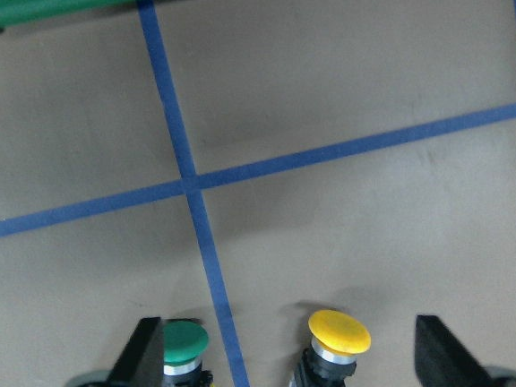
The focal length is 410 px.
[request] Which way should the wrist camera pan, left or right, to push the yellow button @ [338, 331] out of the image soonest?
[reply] left
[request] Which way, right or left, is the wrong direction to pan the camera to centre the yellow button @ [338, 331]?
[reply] left
